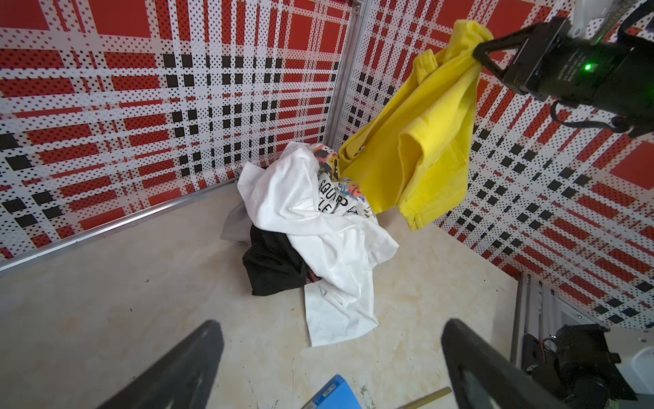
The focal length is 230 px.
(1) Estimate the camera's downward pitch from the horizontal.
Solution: 39°
